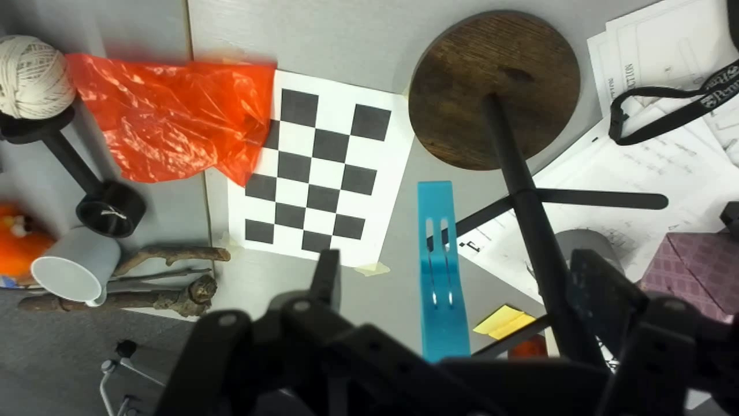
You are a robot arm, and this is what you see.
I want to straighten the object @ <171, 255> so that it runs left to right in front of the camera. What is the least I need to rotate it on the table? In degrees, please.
16°
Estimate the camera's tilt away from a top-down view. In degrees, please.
40°
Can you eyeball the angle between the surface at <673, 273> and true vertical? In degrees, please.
2°
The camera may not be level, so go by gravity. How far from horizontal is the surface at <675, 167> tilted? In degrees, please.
3°
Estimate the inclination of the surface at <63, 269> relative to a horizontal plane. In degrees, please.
4°
